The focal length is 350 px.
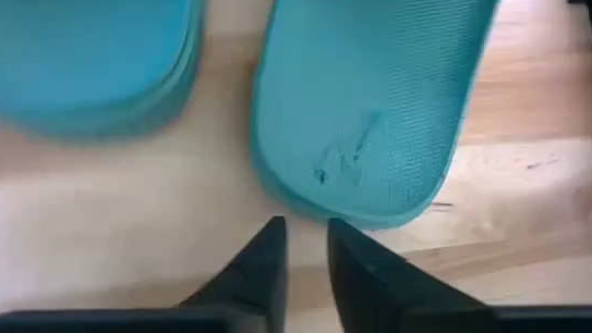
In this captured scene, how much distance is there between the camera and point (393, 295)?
6.2 centimetres

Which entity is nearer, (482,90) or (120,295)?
(120,295)

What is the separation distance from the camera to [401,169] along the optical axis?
0.444 ft

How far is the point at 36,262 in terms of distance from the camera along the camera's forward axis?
12.6 cm

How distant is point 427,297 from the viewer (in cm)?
6.0

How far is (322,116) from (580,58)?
0.485ft

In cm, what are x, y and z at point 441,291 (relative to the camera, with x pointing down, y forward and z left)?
(2.2, 6.3, -2.5)

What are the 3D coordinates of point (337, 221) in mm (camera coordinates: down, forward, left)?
(16, 102, -12)

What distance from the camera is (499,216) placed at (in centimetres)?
16.2

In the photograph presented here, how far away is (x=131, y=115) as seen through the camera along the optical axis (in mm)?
120

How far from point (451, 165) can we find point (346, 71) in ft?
0.218

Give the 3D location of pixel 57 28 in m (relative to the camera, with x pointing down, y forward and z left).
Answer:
(-0.046, 0.115, 0.079)

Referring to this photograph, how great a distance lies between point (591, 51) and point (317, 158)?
162 mm

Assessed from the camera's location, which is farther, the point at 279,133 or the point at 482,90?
the point at 482,90

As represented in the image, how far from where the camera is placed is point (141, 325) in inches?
1.32

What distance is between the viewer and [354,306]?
7.9 cm

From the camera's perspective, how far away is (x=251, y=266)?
7.3 cm

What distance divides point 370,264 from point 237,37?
11.5 centimetres

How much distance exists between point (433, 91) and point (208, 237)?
0.105 m

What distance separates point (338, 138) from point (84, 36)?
0.308ft

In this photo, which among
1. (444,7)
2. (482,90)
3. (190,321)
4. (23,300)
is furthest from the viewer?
(482,90)

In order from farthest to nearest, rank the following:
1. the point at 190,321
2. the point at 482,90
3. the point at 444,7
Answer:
the point at 482,90 > the point at 444,7 > the point at 190,321

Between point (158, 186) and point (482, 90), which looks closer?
point (158, 186)
